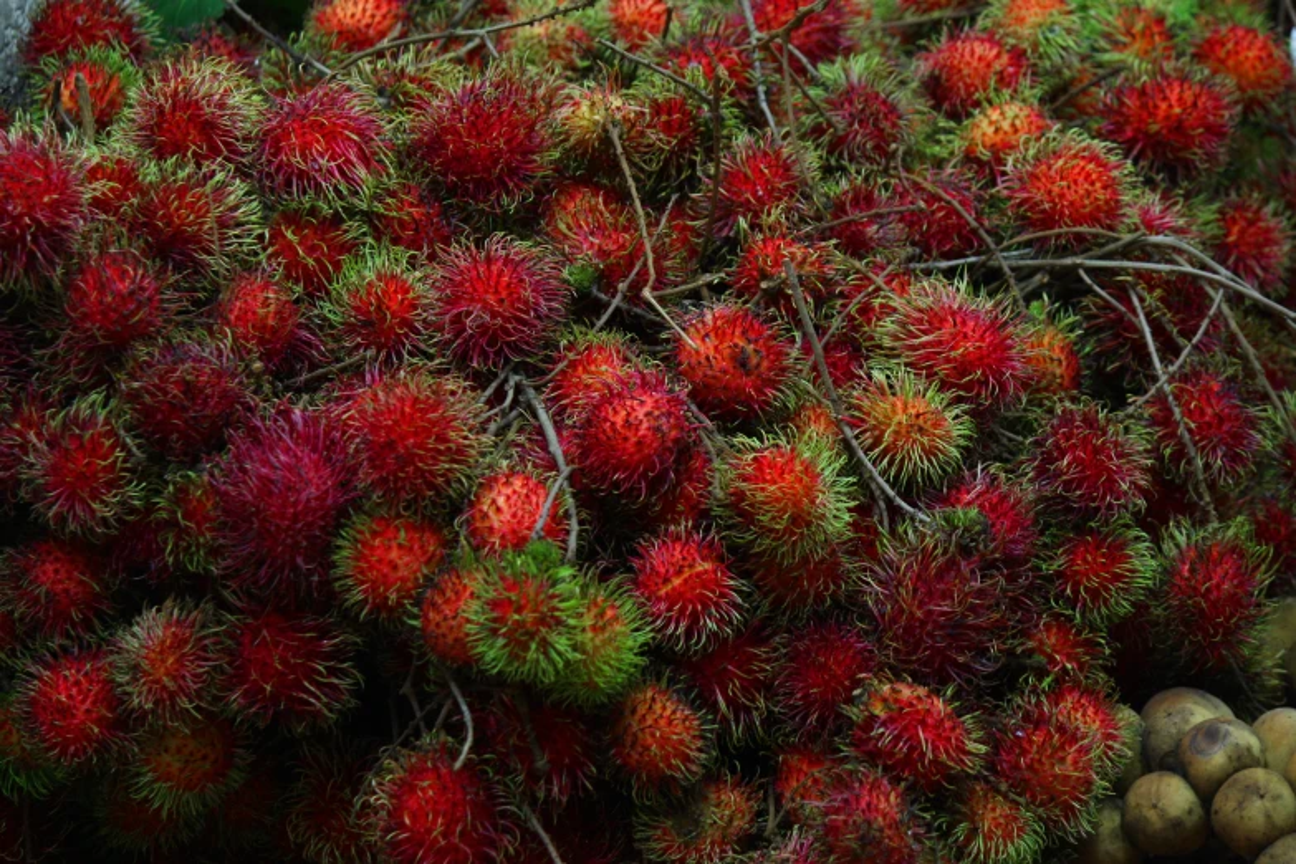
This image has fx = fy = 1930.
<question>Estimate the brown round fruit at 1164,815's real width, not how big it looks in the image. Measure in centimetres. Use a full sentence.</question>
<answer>The brown round fruit at 1164,815 has a width of 3.1 cm.</answer>
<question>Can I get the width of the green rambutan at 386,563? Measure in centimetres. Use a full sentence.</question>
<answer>The width of the green rambutan at 386,563 is 4.1 cm.</answer>
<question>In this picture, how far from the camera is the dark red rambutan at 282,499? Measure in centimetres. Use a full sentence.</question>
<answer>The distance from the camera to the dark red rambutan at 282,499 is 67.1 cm.</answer>
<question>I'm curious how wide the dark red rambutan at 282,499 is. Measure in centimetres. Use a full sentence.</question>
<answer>The real-world width of the dark red rambutan at 282,499 is close to 4.7 cm.</answer>
